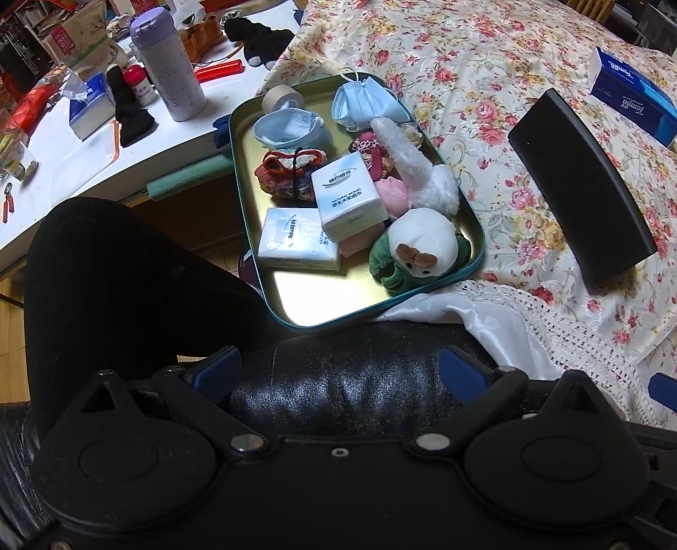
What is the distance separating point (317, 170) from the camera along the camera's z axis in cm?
27.3

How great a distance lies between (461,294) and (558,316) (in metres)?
0.093

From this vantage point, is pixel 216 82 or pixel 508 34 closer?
pixel 508 34

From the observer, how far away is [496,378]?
0.298ft

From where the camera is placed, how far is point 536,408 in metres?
0.076

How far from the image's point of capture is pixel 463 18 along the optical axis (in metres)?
0.325

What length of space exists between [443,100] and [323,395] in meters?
0.312

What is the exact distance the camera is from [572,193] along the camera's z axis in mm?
201

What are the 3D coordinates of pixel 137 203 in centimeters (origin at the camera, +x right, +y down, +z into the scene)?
(-33.1, -11.8, 42.5)

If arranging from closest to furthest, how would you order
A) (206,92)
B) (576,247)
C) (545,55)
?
(576,247) < (545,55) < (206,92)

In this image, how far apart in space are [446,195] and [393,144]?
0.062m

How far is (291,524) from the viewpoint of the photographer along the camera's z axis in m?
0.039

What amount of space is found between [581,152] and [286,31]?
51.6 cm

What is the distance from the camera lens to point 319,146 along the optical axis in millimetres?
314

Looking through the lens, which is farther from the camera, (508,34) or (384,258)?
(508,34)

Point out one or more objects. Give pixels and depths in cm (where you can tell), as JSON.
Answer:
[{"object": "green-rimmed metal tray", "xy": [322, 296], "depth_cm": 27.8}, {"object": "long white fluffy plush", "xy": [423, 174], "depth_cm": 24.6}, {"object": "purple bottle", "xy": [169, 72], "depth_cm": 30.8}, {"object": "black-clad leg", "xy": [127, 275]}, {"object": "white-and-green plush toy", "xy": [419, 250], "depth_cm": 21.7}]

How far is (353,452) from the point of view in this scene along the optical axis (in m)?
0.058

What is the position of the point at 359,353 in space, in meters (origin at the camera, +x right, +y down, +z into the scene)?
(0.013, 0.058, 0.229)
